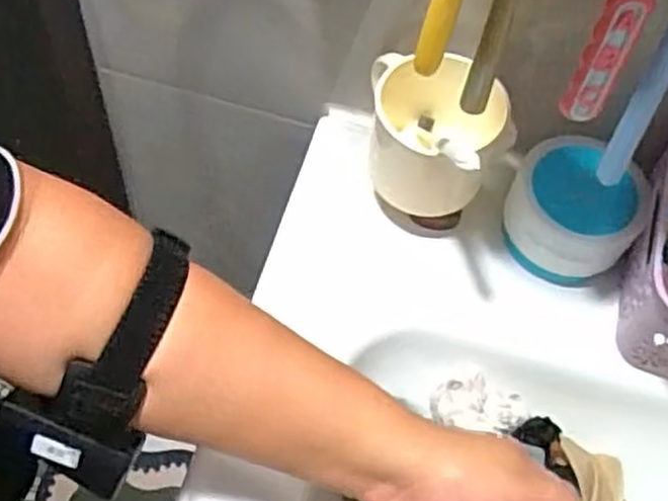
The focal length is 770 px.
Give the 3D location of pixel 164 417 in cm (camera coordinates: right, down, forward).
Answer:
(-7.7, 7.4, 35.4)

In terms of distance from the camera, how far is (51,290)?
1.059 feet

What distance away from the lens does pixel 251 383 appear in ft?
1.165

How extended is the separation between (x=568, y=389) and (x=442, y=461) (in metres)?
0.210

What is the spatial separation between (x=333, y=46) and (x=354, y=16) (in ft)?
0.120

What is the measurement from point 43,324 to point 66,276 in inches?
0.87

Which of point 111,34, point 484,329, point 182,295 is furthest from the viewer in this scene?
point 111,34

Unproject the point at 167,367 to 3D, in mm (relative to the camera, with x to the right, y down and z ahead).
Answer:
(-73, 51, 343)

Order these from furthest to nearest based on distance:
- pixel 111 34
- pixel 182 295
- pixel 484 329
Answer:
1. pixel 111 34
2. pixel 484 329
3. pixel 182 295

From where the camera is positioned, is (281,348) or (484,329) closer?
(281,348)

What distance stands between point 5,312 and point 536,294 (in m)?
0.366

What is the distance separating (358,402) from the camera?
36.9cm

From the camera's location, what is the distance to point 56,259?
32.2 cm

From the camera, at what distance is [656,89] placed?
0.356 metres

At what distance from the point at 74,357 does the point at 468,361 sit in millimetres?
302

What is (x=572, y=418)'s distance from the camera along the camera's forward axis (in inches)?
21.85

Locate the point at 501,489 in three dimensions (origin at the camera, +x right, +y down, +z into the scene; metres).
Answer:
(0.078, 0.110, 0.368)

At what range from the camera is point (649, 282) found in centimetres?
47.8

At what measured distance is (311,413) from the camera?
36.2cm

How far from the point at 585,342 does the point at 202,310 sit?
0.306m

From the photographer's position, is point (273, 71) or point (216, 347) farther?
point (273, 71)

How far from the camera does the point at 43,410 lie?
36.8 centimetres

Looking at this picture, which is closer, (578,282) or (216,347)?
(216,347)
